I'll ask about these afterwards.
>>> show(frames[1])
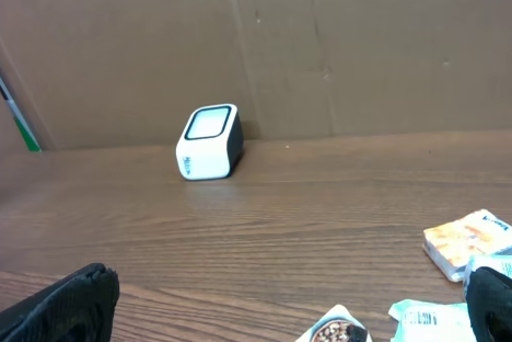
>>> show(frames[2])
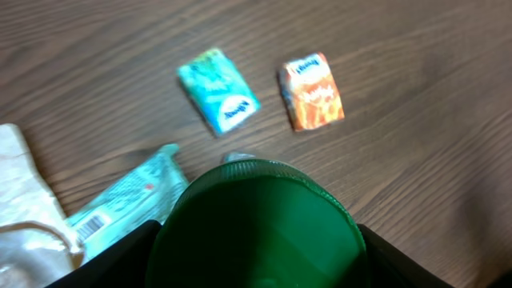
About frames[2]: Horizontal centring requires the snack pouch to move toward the right.
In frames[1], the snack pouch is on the right.
